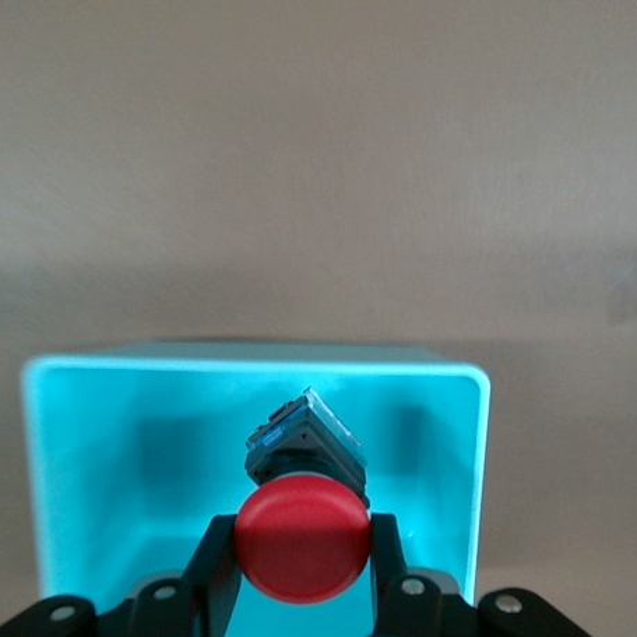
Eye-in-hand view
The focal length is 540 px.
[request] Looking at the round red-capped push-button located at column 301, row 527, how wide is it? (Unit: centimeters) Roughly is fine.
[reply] Roughly 4 cm.
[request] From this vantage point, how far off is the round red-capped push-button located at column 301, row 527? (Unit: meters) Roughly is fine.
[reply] Looks like 0.14 m.
